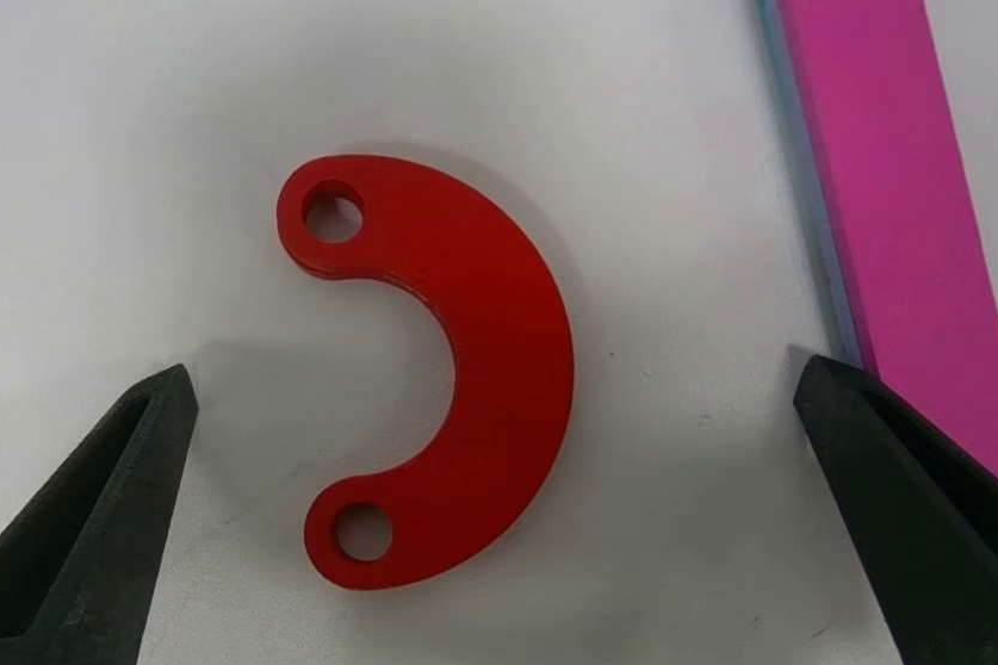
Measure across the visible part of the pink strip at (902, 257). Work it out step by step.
True span ≈ 2.1 cm
Opposite edges: (843, 272), (979, 239)
Span in pixels = √((979 - 843)² + (272 - 239)²) = 140 px
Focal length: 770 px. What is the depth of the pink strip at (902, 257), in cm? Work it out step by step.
Depth = focal length · true span / span in pixels = 770 · 2.1 / 140 = 11.6 cm
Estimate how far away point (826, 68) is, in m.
0.12
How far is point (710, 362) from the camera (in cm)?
12.4
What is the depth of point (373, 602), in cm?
12.5
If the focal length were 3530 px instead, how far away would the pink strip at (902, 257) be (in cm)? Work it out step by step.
Depth = focal length · true span / span in pixels = 3530 · 2.1 / 140 = 53.0 cm
